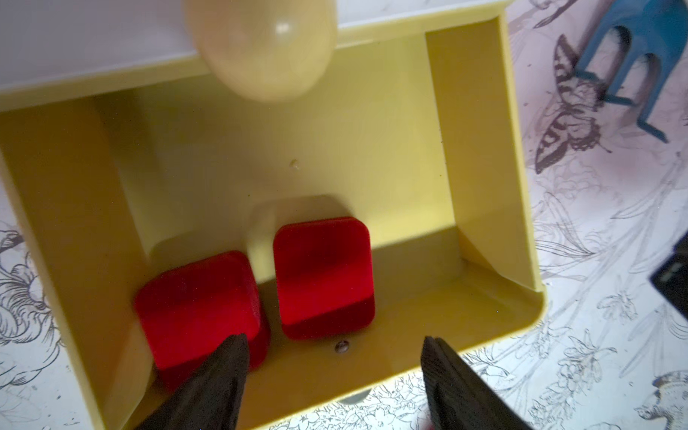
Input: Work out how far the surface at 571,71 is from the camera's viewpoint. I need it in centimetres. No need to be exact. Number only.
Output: 18
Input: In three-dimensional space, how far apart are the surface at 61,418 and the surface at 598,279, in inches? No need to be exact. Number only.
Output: 14
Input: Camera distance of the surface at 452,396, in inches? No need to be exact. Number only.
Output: 3
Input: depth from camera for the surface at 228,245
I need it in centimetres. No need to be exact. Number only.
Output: 15
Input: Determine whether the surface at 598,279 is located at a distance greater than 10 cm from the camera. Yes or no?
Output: Yes.
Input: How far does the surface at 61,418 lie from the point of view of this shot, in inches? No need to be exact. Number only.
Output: 6
